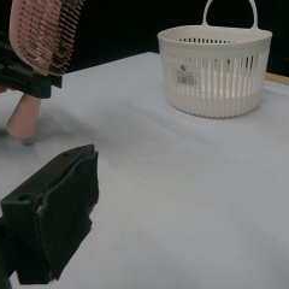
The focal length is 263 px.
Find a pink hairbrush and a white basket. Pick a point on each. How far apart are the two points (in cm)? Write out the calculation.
Pink hairbrush: at (42, 28), depth ≈ 22.0 cm
White basket: at (216, 69), depth ≈ 32.0 cm
Gap in the image plane ≈ 16.0 cm
Depth gap = 32.0 − 22.0 = 10.0 cm
Straight-line distance = √(gap in the image plane² + depth gap²) = √(16.0² + 10.0²) = 18.9 cm
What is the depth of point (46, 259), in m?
0.065
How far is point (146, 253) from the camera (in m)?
0.191
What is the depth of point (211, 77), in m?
0.327
